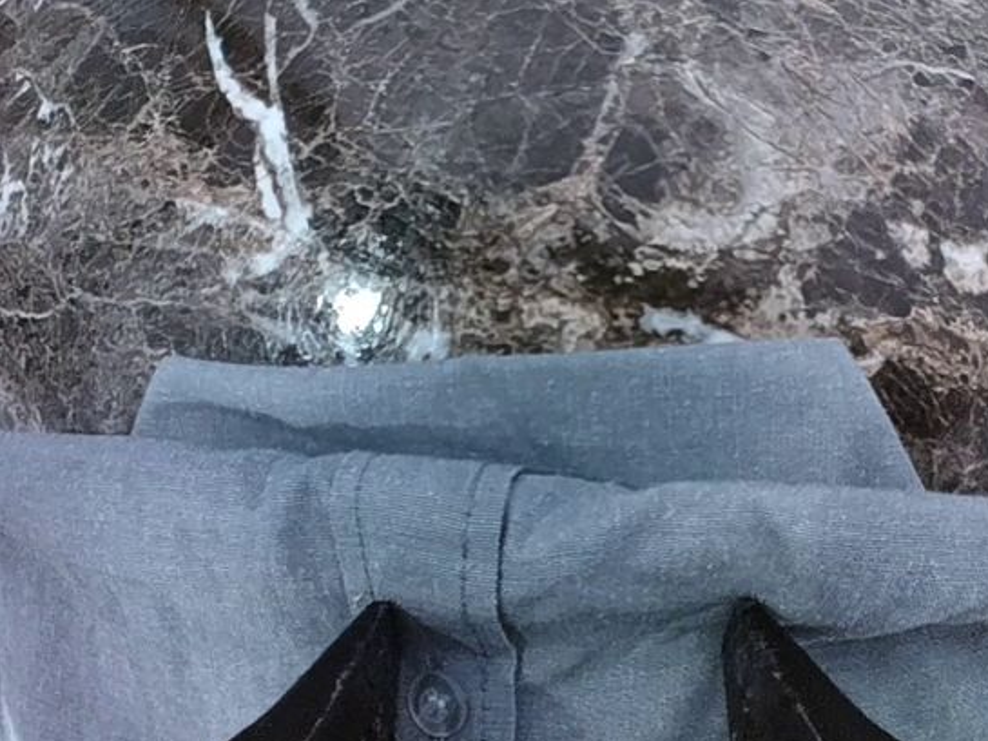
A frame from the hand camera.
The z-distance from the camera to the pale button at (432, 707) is 9.1 centimeters.
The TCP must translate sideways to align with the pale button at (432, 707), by 2.2 centimeters left.
